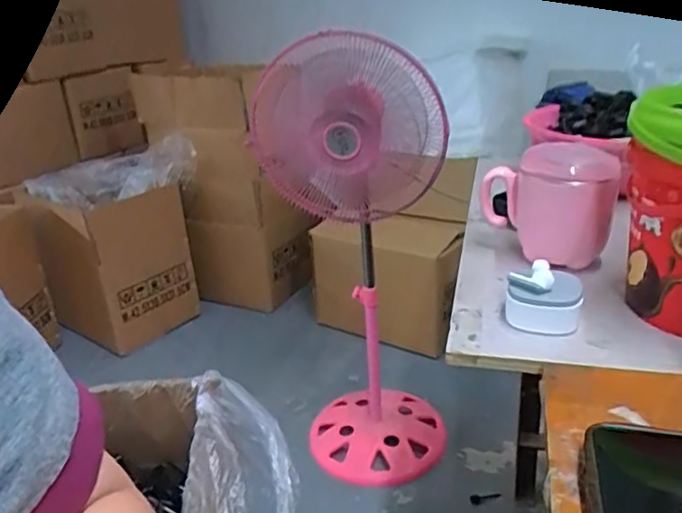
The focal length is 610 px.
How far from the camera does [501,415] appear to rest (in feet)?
4.63

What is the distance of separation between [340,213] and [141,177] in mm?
960

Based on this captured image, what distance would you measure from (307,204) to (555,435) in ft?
2.72

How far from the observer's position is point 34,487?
226 millimetres

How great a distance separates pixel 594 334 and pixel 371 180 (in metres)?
0.68

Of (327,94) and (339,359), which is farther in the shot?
(339,359)

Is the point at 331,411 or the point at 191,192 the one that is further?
the point at 191,192

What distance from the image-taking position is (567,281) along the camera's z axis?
450 mm

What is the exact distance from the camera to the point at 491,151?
1538mm

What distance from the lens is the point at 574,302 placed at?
42.0 centimetres

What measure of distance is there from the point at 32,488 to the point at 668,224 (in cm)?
38.6

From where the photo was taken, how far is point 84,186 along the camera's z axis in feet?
6.22

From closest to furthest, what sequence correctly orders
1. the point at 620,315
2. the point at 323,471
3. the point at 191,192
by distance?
the point at 620,315 < the point at 323,471 < the point at 191,192

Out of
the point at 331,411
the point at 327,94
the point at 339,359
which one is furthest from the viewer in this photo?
the point at 339,359

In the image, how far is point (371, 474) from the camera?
1.27 m

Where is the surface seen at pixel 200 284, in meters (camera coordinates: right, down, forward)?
(-0.460, 0.093, 1.988)

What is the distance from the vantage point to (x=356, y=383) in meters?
1.56

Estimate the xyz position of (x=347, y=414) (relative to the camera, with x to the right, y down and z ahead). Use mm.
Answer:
(16, 365, 1407)

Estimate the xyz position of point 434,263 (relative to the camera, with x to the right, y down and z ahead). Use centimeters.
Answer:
(22.5, 1.6, 146.0)

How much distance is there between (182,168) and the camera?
1.79 metres

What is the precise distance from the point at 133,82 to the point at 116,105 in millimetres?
303

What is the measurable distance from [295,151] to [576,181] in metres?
0.67

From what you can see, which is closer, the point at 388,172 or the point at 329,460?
the point at 388,172
